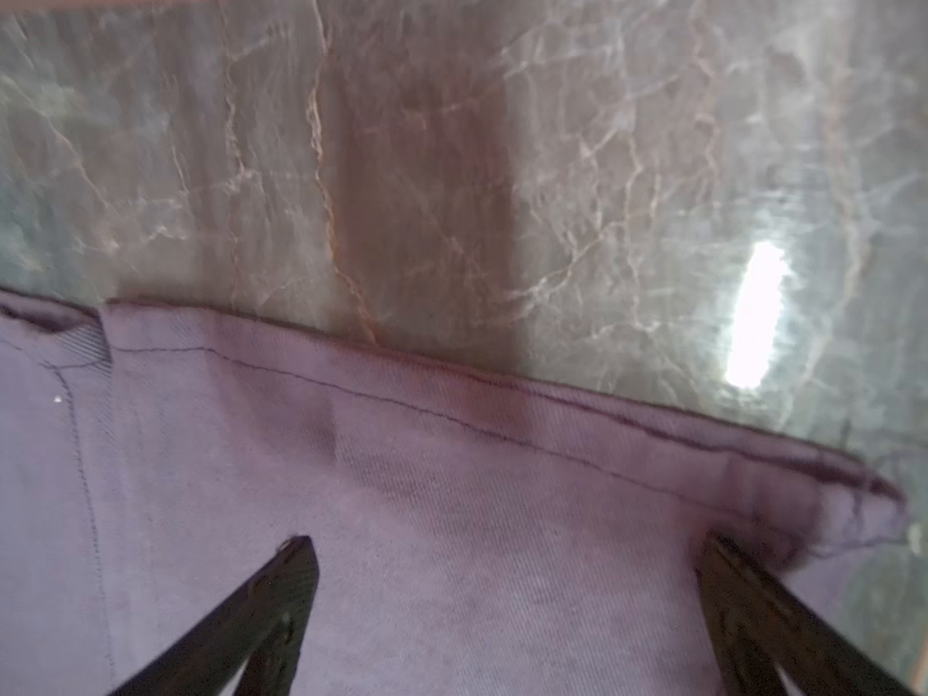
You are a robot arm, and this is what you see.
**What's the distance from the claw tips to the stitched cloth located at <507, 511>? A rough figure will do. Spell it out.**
Eighteen millimetres.

